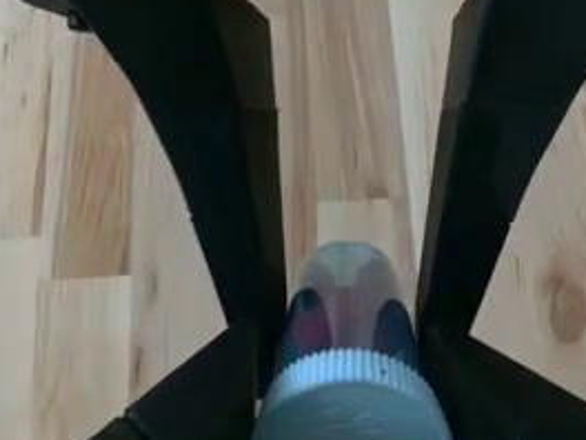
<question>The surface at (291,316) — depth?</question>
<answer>Maybe 11.3 cm.</answer>
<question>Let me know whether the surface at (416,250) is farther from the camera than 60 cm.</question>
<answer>no</answer>
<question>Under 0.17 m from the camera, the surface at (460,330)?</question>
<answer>yes</answer>
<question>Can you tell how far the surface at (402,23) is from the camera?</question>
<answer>It's 37.7 cm away.</answer>
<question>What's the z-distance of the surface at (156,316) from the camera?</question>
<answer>33.1 cm.</answer>
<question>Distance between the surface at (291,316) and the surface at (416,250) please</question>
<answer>About 23.1 cm, straight-line.</answer>
